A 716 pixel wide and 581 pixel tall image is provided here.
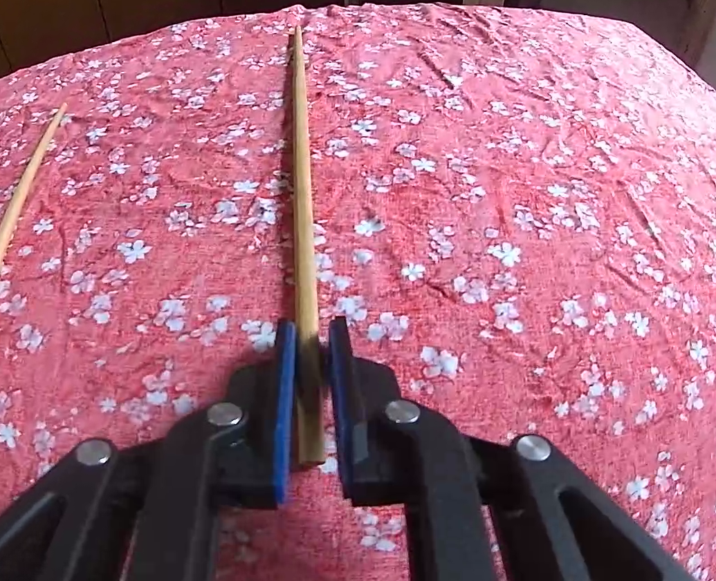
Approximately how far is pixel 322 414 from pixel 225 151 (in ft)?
0.410

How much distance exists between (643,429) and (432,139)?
0.513 feet

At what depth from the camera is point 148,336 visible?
127mm

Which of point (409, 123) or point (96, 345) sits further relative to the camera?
point (409, 123)

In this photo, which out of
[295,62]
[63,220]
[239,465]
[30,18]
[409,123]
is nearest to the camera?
[239,465]

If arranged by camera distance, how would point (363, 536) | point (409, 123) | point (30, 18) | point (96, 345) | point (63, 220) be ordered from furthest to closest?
point (30, 18), point (409, 123), point (63, 220), point (96, 345), point (363, 536)

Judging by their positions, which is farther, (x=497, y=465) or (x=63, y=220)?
(x=63, y=220)

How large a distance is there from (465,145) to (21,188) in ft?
0.715

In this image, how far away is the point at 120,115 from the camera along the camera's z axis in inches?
7.48

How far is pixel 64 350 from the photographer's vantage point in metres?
0.120

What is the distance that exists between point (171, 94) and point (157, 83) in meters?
0.021

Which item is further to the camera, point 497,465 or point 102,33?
point 102,33

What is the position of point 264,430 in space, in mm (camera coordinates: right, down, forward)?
(-18, 28, 79)

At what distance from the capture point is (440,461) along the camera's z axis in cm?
6.9

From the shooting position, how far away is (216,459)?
7.0cm

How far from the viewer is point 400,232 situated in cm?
15.9

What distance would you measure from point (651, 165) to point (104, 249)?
0.286m

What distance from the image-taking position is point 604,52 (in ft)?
0.944

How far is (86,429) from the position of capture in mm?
108

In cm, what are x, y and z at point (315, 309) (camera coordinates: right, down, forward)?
(-1.3, 0.6, 13.5)

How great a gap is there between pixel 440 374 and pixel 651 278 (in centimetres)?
11.0

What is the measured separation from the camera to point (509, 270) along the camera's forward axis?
0.501 feet

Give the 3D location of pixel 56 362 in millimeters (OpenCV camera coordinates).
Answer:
(-100, 28, 117)
